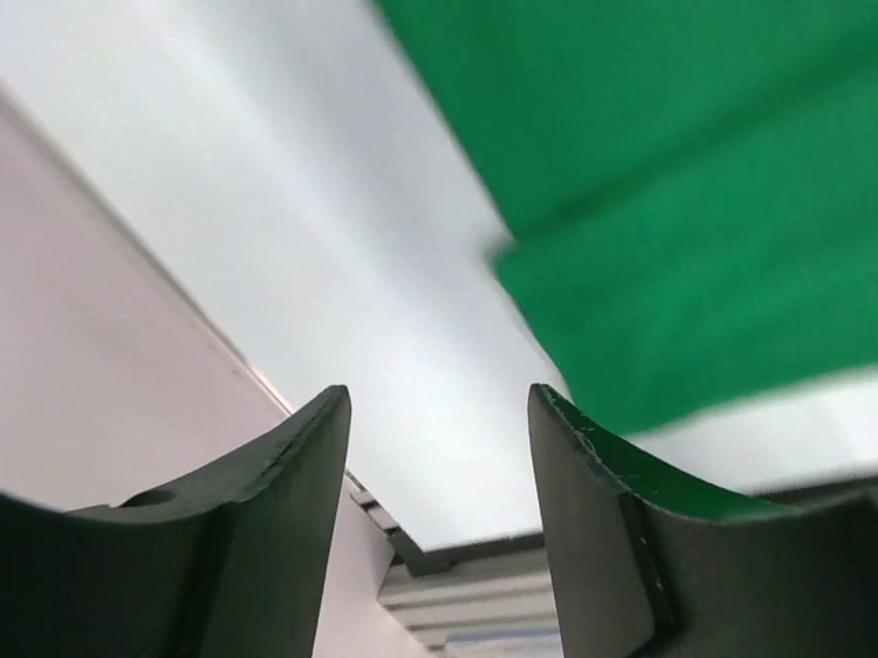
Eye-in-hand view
**Given the gripper's current pointing direction, how far ahead of the fingertips is the green cloth @ (672, 154) in cm? Tell me briefly.**
The green cloth @ (672, 154): 9.0 cm.

**If the gripper were to line up with the green cloth @ (672, 154), would it shift left or right? Answer in a sentence.**
I'd say right.

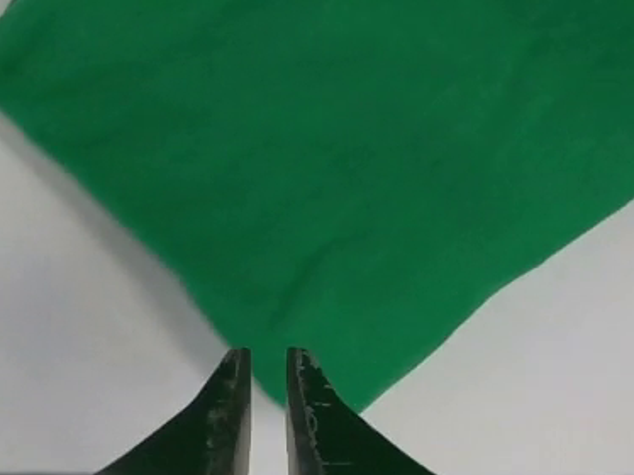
**Given the gripper's current pointing direction, how far ahead of the fingertips is the green cloth @ (356, 94) in cm? Tell me briefly.**
The green cloth @ (356, 94): 13.2 cm.

**If the gripper were to line up with the green cloth @ (356, 94), would it shift left or right? Answer in a sentence.**
I'd say right.

